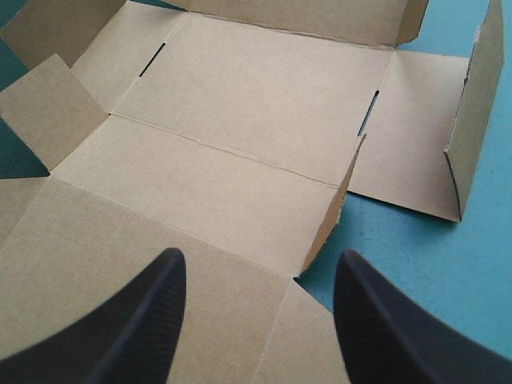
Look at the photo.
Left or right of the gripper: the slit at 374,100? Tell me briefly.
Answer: Right for the slit at 374,100.
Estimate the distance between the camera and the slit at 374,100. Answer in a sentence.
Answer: Its depth is about 40.9cm.
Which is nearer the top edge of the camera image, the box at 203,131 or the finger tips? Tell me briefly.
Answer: The box at 203,131 is closer to the top edge than the finger tips.
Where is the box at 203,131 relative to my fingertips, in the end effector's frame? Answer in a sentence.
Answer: Go 5.8cm left, 3.5cm down and 31.1cm forward.
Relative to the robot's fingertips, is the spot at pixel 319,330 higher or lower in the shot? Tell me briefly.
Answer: In the shot, the spot at pixel 319,330 appears lower than the robot's fingertips.
